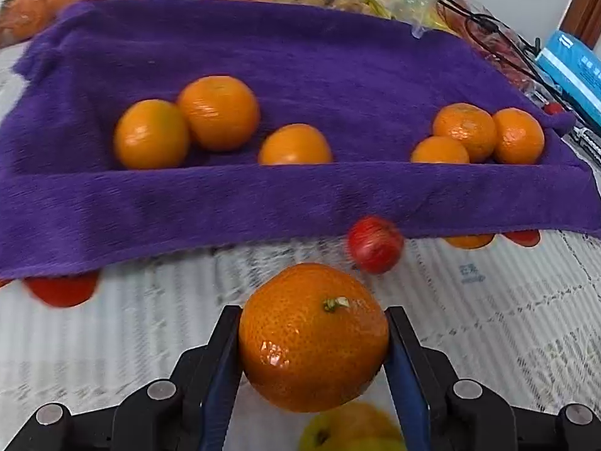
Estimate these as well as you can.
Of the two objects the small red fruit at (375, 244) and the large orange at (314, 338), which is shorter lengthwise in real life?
small red fruit
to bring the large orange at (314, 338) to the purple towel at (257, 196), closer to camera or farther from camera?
farther
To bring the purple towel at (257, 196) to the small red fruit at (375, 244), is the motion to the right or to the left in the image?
right
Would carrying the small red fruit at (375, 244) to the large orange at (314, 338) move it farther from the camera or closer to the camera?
closer
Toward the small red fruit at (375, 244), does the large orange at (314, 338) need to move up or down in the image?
up
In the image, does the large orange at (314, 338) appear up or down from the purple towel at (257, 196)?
down
